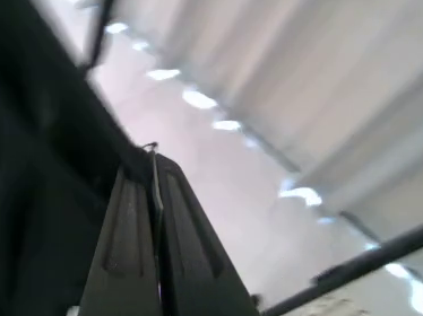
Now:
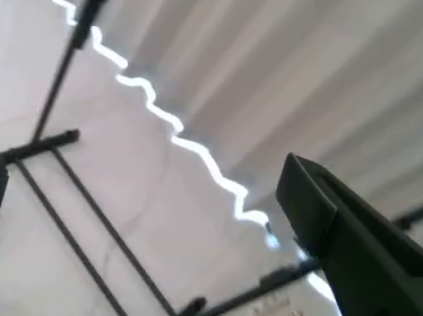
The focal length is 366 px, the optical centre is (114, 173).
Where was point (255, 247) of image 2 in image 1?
[308, 234]
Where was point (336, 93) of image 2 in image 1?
[378, 64]
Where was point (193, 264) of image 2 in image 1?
[244, 260]
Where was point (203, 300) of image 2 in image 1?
[258, 297]
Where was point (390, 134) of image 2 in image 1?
out of view
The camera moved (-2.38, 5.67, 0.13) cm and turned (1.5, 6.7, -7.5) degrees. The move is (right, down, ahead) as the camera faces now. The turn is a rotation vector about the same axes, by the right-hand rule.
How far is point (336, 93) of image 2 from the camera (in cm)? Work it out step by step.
Same point in image 1: (378, 64)
Lens distortion: too large to triangulate
Estimated depth ≈ 108.5 cm
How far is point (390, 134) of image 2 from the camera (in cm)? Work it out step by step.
Same point in image 1: out of view, so can't triangulate
Estimated depth ≈ 102.2 cm
